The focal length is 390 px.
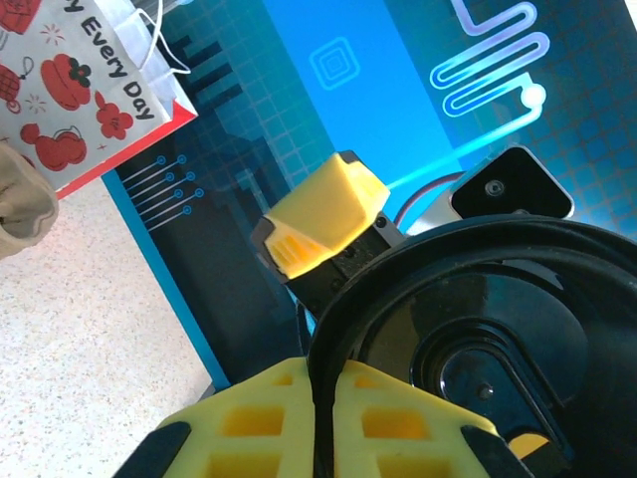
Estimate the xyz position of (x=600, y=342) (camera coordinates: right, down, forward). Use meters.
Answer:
(0.071, 0.026, 0.096)

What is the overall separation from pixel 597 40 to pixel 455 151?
287 millimetres

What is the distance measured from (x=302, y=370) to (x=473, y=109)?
27.90 inches

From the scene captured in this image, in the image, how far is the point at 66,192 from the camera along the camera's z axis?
488 mm

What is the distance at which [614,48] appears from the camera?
64.1 centimetres

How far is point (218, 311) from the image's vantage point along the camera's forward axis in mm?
797

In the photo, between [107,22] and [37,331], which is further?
[37,331]

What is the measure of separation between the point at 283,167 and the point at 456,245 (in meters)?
0.684

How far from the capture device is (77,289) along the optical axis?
546 millimetres

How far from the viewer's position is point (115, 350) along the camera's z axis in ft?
1.842

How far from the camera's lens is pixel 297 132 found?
0.728 metres

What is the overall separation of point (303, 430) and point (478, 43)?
76.1 centimetres

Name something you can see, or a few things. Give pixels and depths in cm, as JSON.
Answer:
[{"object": "round black lid", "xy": [478, 330], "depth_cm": 10.8}]

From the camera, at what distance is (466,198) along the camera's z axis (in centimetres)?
19.2

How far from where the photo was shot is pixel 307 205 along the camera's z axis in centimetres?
12.9

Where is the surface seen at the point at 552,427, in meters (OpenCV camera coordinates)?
(0.063, 0.051, 0.103)

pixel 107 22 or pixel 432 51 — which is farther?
pixel 432 51

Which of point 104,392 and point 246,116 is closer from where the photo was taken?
point 104,392
